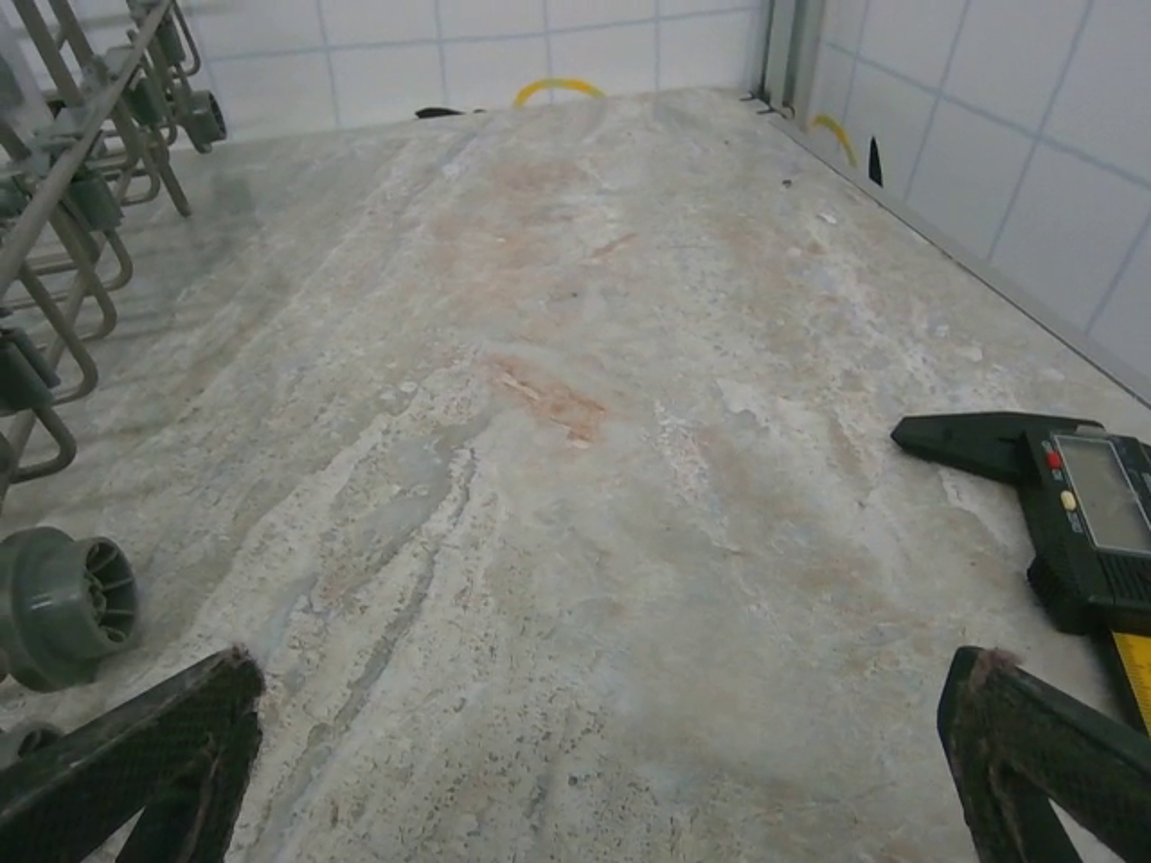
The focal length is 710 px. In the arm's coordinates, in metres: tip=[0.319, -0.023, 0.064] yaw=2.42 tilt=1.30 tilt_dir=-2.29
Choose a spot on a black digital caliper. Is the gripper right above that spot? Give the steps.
Black digital caliper: at (1061, 502)
Where the gripper would land: (607, 841)
Error right in the picture ≈ 0.115 m
Error up in the picture ≈ 0.071 m
Picture right, in the arm's axes = (cos(yaw), sin(yaw)) = (cos(2.42), sin(2.42)) = (-0.751, 0.661)
Picture up, in the arm's axes = (-sin(yaw), cos(yaw)) = (-0.661, -0.751)
Move = error right × picture right + error up × picture up = 0.115 × (-0.751, 0.661) + 0.071 × (-0.661, -0.751) = (-0.133, 0.023) m
Target = tip + move = (0.319, -0.023) + (-0.133, 0.023) = (0.186, 0.000) m
Distance to move = √((-0.133)² + 0.023²) = 0.135 m
Lined up (within 0.02 m)? 0.135 ≥ 0.02, so no
